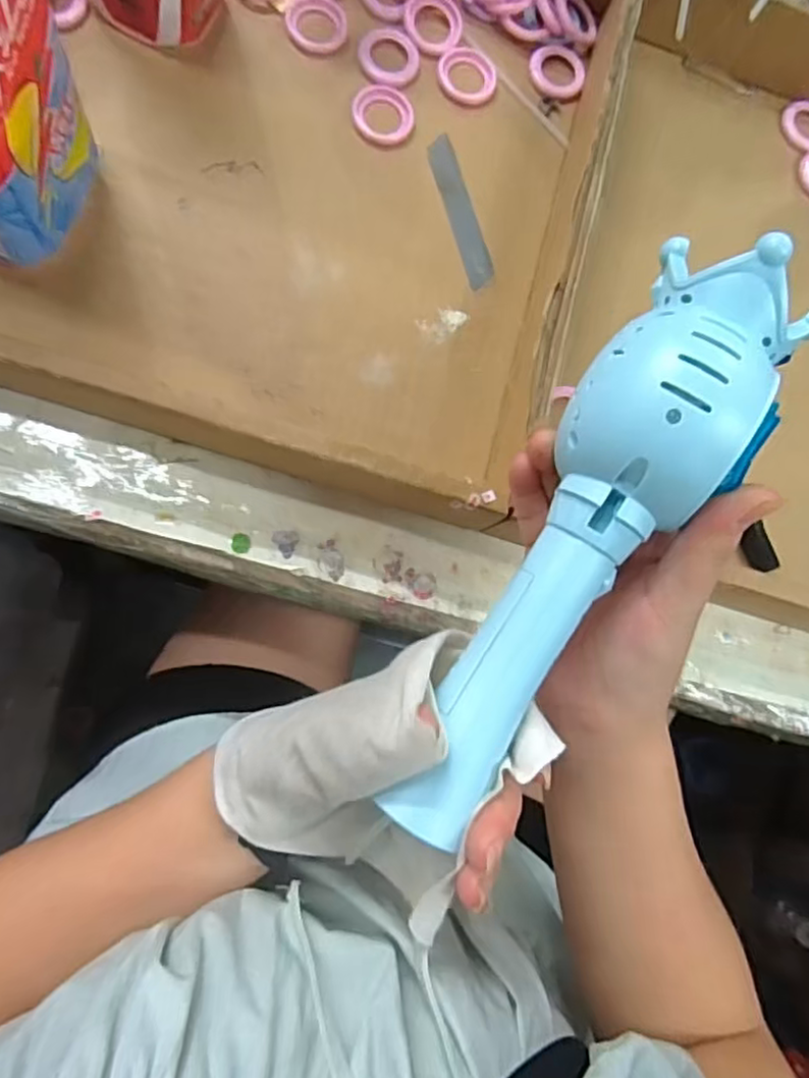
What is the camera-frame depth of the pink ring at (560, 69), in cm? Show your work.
Edge pixels: (557, 44), (557, 101)
Physical size across the view ≈ 3.7 cm
Size in the image = 101 - 44 = 57 px
Focal length ≈ 680 px
Distance = focal length * physical size / size in the image = 680 * 3.7 / 57 = 44.1 cm
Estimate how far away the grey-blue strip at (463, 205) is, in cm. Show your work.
Edge pixels: (435, 138), (485, 287)
Physical size across the view ≈ 9.6 cm
Size in the image = sqrt((485 - 435)^2 + (287 - 138)^2) = 157 px
Distance = focal length * physical size / size in the image = 680 * 9.6 / 157 = 41.6 cm
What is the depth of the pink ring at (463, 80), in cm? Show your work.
Edge pixels: (437, 76), (497, 76)
Physical size across the view ≈ 3.8 cm
Size in the image = 497 - 437 = 60 px
Distance = focal length * physical size / size in the image = 680 * 3.8 / 60 = 43.1 cm
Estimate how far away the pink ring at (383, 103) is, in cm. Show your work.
Edge pixels: (350, 116), (414, 116)
Physical size across the view ≈ 3.9 cm
Size in the image = 414 - 350 = 64 px
Distance = focal length * physical size / size in the image = 680 * 3.9 / 64 = 41.4 cm
